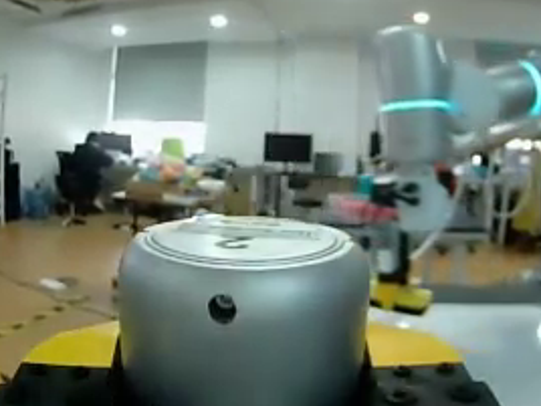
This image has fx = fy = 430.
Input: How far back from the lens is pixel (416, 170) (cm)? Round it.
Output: 57 cm
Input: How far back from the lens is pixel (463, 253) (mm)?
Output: 1625 mm
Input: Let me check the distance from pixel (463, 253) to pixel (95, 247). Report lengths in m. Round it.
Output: 3.32 m
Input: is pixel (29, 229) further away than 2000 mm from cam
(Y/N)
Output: Y
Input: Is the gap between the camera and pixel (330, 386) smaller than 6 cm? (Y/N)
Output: N
